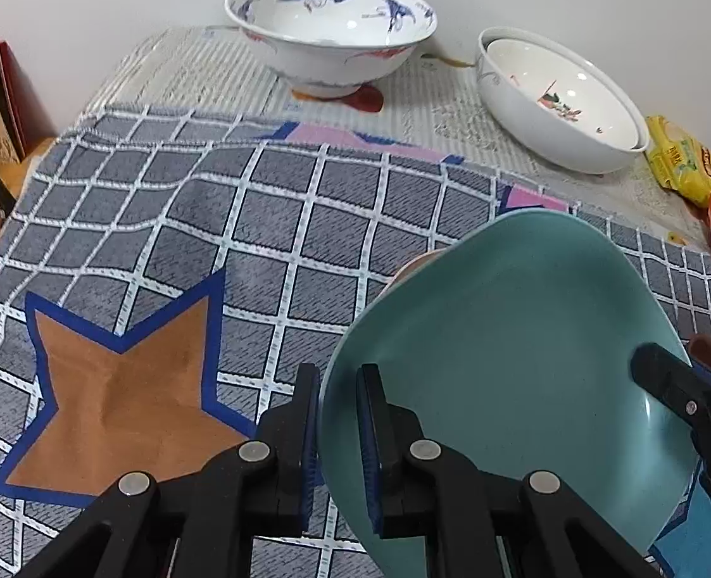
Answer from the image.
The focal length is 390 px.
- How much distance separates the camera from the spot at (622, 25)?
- approximately 0.300 m
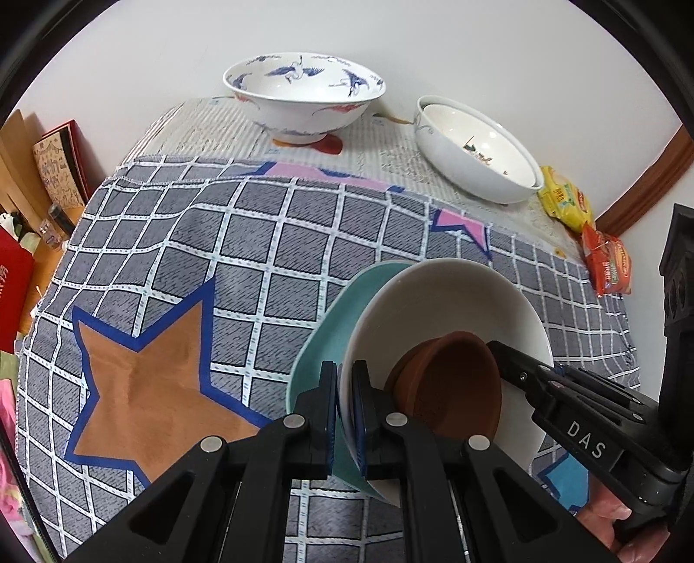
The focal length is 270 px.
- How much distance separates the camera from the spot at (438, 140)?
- approximately 0.232 m
